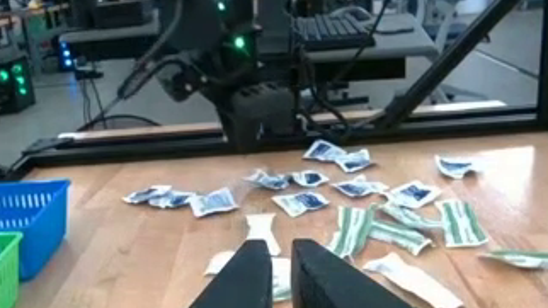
Is the spot at pixel <455, 145> located more distant from the camera compared to the spot at pixel <77, 19>? Return JSON.
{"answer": false}
how far away is the spot at pixel <84, 165> from the camera in this shot
(Unit: centimeters) Return JSON.
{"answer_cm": 76.7}
Given 33 centimeters, is the spot at pixel <514, 188> nearer the camera than that? Return JSON.
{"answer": false}
Guess how far the spot at pixel <177, 177> is from the lens. (Unit: centimeters) Return JSON.
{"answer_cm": 69.5}
What distance is the spot at pixel <80, 43> from the camera at? (Unit: centimeters) Return JSON.
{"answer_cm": 117.9}
The spot at pixel <434, 72> is how far from the camera? (Unit: centimeters) Return JSON.
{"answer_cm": 74.9}
What is the true 3D distance from the spot at pixel <455, 145> to the spot at pixel <84, 165>? (Unit: centimeters) Return JSON.
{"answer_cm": 50.5}
